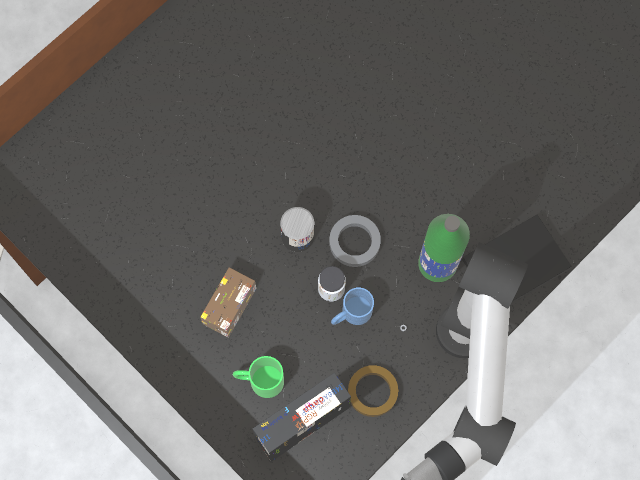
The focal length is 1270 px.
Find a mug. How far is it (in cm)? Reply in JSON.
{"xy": [264, 376], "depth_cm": 277.3}
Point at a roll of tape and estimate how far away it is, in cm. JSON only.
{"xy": [351, 223], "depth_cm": 285.1}
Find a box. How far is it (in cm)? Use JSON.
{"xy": [228, 302], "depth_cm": 274.8}
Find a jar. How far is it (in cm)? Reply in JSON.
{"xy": [331, 283], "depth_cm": 273.7}
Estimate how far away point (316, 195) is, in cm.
289.4
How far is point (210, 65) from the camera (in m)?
2.983
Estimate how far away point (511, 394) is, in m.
3.694
